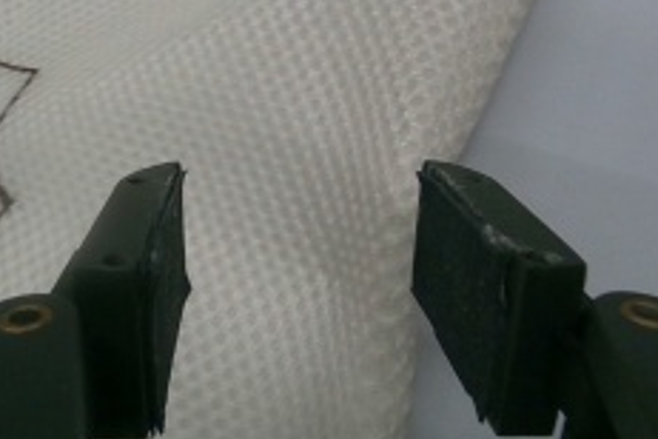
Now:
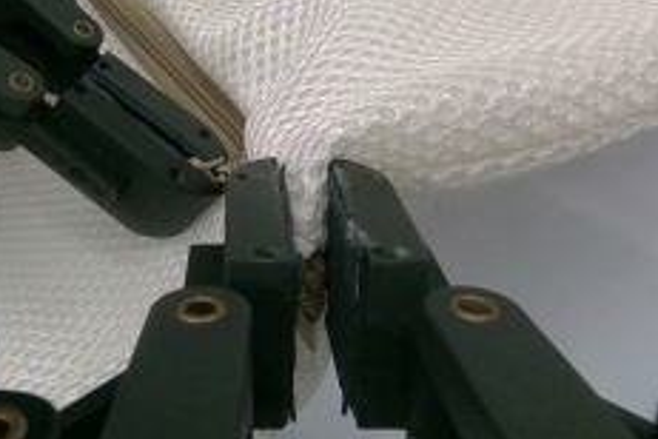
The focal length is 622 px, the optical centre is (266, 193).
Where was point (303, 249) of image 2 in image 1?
moved
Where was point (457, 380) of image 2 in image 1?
on the gripper
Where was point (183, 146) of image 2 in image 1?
moved
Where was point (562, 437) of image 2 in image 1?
on the gripper
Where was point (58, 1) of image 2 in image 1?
moved
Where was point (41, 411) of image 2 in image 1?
on the gripper
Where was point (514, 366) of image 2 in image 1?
on the gripper
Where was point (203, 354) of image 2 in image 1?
on the gripper
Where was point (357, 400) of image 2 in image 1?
on the gripper
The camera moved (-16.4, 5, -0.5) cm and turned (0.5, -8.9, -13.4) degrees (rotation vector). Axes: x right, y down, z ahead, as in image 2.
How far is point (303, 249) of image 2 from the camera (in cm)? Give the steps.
In image 1: it moved, so can't triangulate
Depth ≈ 10.3 cm
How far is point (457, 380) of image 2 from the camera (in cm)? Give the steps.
In image 1: it moves with the camera, so can't triangulate
Depth ≈ 6.2 cm
